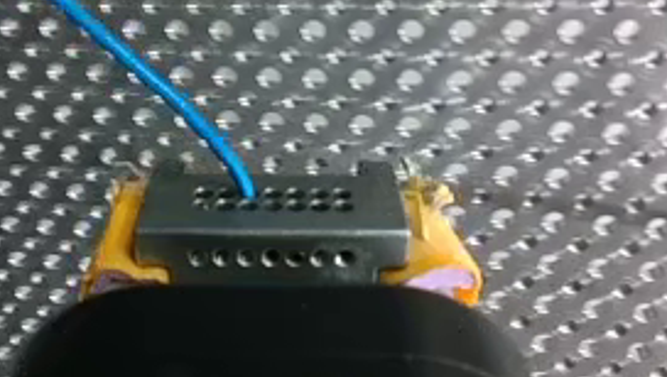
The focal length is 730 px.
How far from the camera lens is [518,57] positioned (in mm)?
296

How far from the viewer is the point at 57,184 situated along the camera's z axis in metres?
0.353

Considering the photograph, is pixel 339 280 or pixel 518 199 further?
pixel 518 199

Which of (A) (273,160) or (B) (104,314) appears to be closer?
(B) (104,314)

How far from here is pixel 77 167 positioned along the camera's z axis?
0.348m

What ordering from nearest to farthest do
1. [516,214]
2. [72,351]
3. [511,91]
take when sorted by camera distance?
[72,351] < [511,91] < [516,214]

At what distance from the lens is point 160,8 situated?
31.1 cm

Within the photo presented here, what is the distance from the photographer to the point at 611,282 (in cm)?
32.9

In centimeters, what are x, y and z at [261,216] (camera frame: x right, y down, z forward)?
(-1.3, 0.5, 12.7)

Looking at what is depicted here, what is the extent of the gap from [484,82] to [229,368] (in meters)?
0.243

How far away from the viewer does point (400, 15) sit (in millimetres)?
296

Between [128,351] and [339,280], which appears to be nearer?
[128,351]

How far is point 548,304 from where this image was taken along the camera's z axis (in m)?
0.338

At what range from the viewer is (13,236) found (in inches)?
14.58

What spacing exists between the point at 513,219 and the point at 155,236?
22.7 cm

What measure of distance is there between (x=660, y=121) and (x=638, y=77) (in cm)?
2.0

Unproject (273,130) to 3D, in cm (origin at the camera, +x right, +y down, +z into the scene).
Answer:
(-2.7, -2.6, 32.4)

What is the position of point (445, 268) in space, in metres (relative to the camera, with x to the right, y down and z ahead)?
(0.020, 0.014, 0.133)

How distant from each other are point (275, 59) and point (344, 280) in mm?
193

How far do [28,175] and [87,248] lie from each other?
0.155 feet

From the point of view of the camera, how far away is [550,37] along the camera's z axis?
29.1 centimetres

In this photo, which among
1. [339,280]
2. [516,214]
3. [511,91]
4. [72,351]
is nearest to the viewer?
[72,351]
